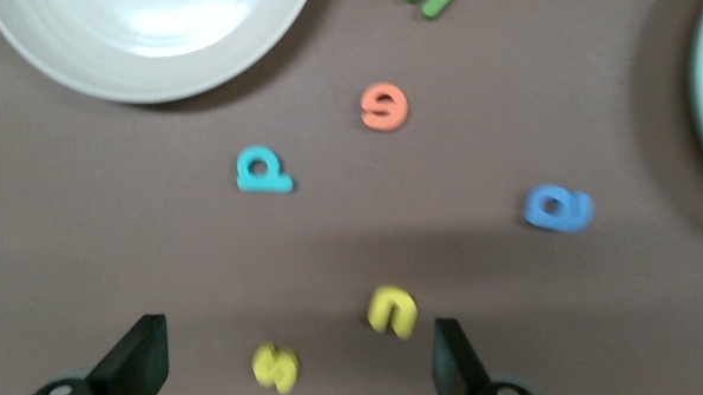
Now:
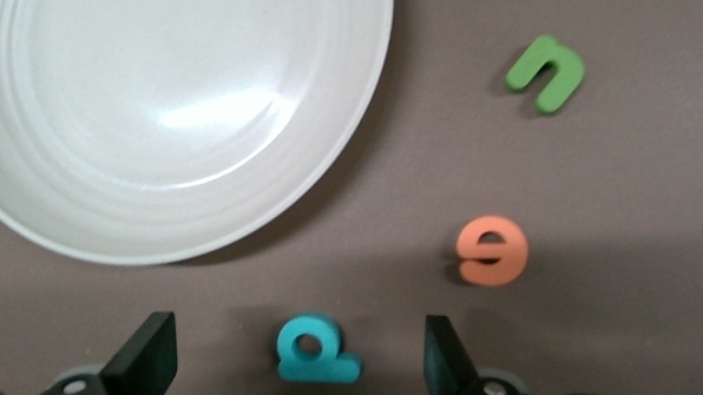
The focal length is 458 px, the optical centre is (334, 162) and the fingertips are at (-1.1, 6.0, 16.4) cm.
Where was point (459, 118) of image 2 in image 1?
[370, 17]
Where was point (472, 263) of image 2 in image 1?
[371, 114]
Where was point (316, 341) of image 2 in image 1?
[264, 164]
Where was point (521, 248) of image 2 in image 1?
[404, 106]
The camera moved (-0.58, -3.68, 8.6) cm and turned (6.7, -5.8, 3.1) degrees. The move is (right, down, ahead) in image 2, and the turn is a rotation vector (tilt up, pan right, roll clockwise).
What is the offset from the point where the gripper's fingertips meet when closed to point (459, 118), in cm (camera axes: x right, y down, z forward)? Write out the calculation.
Match in image 1: (370, 17)
Lens distortion: small
With the camera's turn undone = (370, 17) rotated by (-6.7, 5.8, -3.1) degrees = (409, 70)
Parallax in x = 409 - 459 = -50 px
Pixels from centre = 409 - 334 = 75 px
Depth = (focal length * move right - pixels from centre * move ahead) / parallax = (458 * (-0.58) - 75 * 8.6) / (-50) = (-265.64 - 645) / (-50) = -910.64 / (-50) = 18.2 cm
Right of the camera = (x - centre x) * depth / focal length = (459 - 334) * 18.2 / 458 = 5.0 cm
Down from the camera = (y - centre y) * depth / focal length = (118 - 162) * 18.2 / 458 = -1.7 cm
From the fingertips = (right, down, depth) - fingertips = (5.0, -1.7, 18.2) - (-1.1, 6.0, 16.4) = (6.1, -7.7, 1.8) cm
Is that point where the fingertips would close? no
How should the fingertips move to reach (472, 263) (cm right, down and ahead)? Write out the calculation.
Match in image 1: (371, 114)
Lens distortion: small
With the camera's turn undone = (371, 114) rotated by (-6.7, 5.8, -3.1) degrees = (417, 164)
Parallax in y = 164 - 263 = -99 px
Pixels from centre = 164 - 162 = 2 px
Depth = (focal length * move down - pixels from centre * move ahead) / parallax = (458 * (-3.68) - 2 * 8.6) / (-99) = (-1685.44 - 17.2) / (-99) = -1702.64 / (-99) = 17.2 cm
Right of the camera = (x - centre x) * depth / focal length = (472 - 334) * 17.2 / 458 = 5.2 cm
Down from the camera = (y - centre y) * depth / focal length = (263 - 162) * 17.2 / 458 = 3.8 cm
From the fingertips = (right, down, depth) - fingertips = (5.2, 3.8, 17.2) - (-1.1, 6.0, 16.4) = (6.3, -2.2, 0.8) cm
Is that point where the fingertips would close? no
